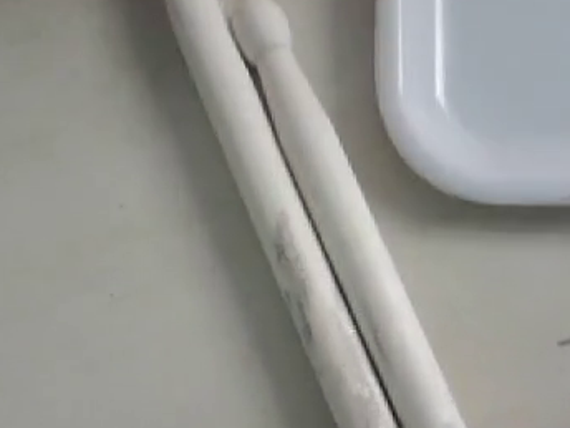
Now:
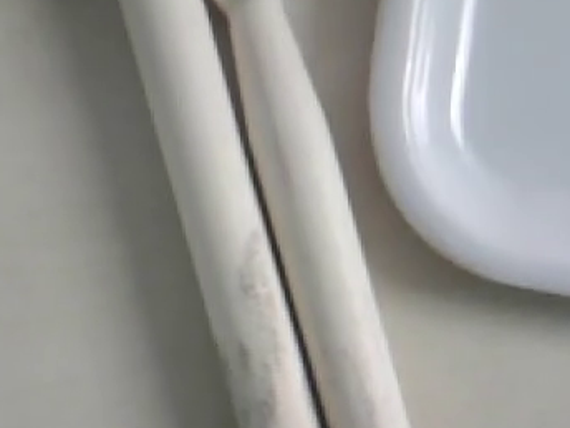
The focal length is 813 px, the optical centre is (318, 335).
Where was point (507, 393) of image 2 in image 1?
[511, 287]
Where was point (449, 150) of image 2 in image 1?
[439, 118]
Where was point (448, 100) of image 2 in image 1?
[433, 85]
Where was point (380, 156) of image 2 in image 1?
[389, 131]
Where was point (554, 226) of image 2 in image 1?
[526, 160]
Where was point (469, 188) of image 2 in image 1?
[458, 143]
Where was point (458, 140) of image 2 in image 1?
[444, 111]
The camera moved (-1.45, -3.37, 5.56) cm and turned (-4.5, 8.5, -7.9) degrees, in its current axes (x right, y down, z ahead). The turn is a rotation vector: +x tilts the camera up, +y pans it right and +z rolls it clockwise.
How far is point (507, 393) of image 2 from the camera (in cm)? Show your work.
Same point in image 1: (511, 287)
Lens distortion: small
Corrected for the turn = (511, 287) rotated by (4.5, -8.5, 7.9) degrees = (397, 243)
Shift in y = 243 − 393 = -150 px
Pixels from centre = 243 − 335 = -92 px
Depth = (focal length × move down − pixels from centre × move ahead) / shift = (813 × (-3.37) − (-92) × 5.56) / (-150) = (-2739.81 − (-511.52)) / (-150) = -2228.29 / (-150) = 14.9 cm
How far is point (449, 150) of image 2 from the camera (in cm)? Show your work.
Same point in image 1: (439, 118)
Lens distortion: small
Corrected for the turn = (439, 118) rotated by (4.5, -8.5, 7.9) degrees = (353, 62)
Shift in x = 353 − 449 = -96 px
Pixels from centre = 353 − 318 = 35 px
Depth = (focal length × move right − pixels from centre × move ahead) / shift = (813 × (-1.45) − 35 × 5.56) / (-96) = (-1178.85 − 194.6) / (-96) = -1373.45 / (-96) = 14.3 cm
